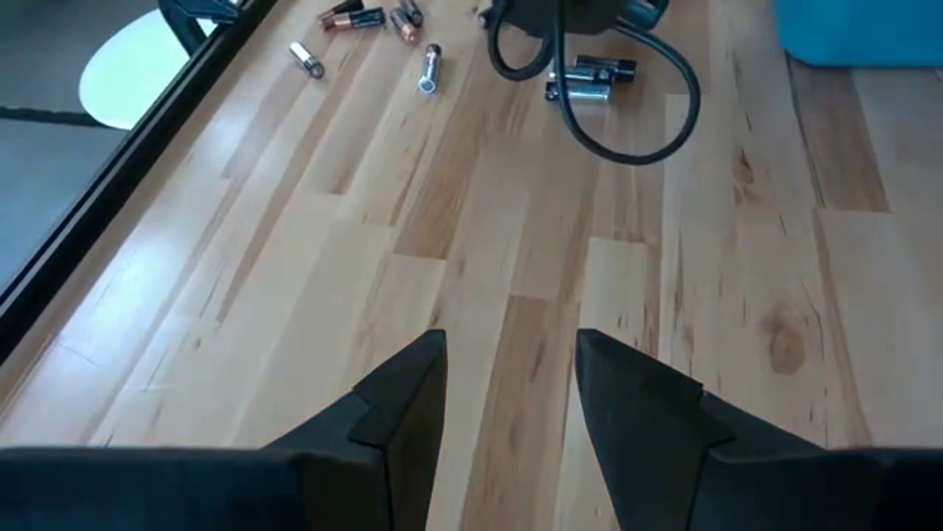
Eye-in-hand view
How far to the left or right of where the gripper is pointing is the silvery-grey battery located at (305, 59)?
6.6 in to the left
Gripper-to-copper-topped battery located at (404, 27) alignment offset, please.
3.1 in to the left / 4.6 in up
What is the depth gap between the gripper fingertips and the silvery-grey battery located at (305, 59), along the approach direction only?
About 15.0 in
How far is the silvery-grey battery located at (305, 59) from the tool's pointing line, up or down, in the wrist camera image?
3.5 in up
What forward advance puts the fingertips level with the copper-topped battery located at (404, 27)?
About 16.0 in
